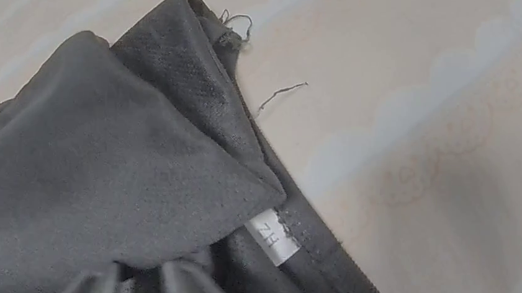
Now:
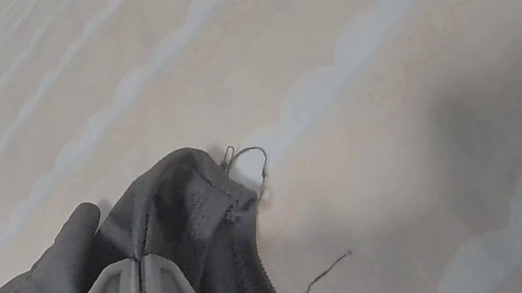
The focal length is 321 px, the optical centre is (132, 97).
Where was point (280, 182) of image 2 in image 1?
[259, 39]
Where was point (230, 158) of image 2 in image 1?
[225, 19]
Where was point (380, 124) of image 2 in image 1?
[340, 11]
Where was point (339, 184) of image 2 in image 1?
[304, 41]
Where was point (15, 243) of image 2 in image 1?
[2, 86]
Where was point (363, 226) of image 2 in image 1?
[318, 68]
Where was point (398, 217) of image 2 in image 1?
[346, 65]
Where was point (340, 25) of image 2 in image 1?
out of view
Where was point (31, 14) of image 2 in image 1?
out of view
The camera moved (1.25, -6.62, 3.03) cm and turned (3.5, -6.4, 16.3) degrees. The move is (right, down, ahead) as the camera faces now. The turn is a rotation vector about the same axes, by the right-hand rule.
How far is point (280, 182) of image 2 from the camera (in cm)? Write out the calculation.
Same point in image 1: (259, 39)
Lens distortion: too large to triangulate
Depth ≈ 10.4 cm
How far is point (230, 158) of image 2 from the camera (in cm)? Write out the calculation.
Same point in image 1: (225, 19)
Lens distortion: small
With the camera's turn undone = (225, 19) rotated by (-3.5, 6.4, -16.3) degrees = (239, 8)
Parallax in y = 8 − 158 = -150 px
Pixels from centre = 8 − 97 = -89 px
Depth = (focal length × move down − pixels from centre × move ahead) / parallax = (321 × (-6.62) − (-89) × 3.03) / (-150) = (-2125.02 − (-269.67)) / (-150) = -1855.35 / (-150) = 12.4 cm
